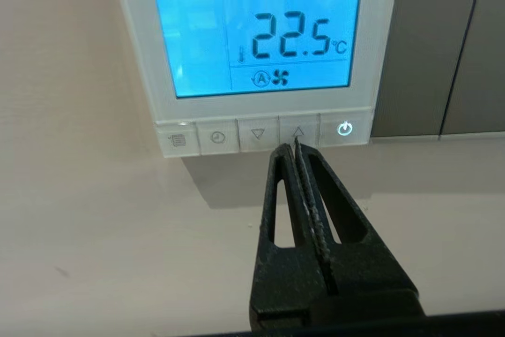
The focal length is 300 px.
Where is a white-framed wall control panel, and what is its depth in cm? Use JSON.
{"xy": [259, 106], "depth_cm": 11.3}
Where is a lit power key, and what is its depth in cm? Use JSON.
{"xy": [345, 128], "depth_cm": 11.8}
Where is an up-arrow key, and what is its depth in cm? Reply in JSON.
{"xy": [299, 131], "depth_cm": 11.8}
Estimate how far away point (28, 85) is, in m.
0.124
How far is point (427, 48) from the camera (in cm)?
10.5
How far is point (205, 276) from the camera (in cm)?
19.0
